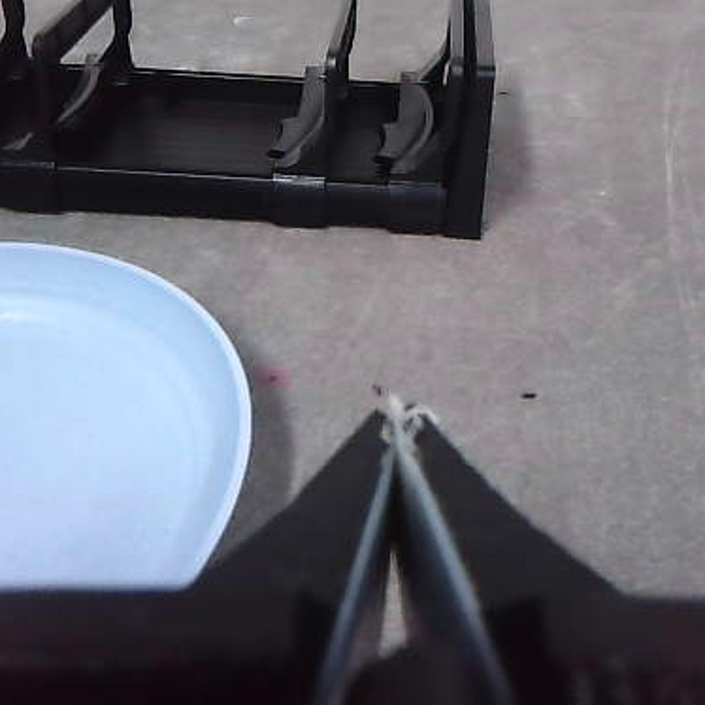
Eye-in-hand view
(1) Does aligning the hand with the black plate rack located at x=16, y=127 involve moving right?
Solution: no
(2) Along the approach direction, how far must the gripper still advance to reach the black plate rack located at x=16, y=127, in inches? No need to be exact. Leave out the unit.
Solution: 12
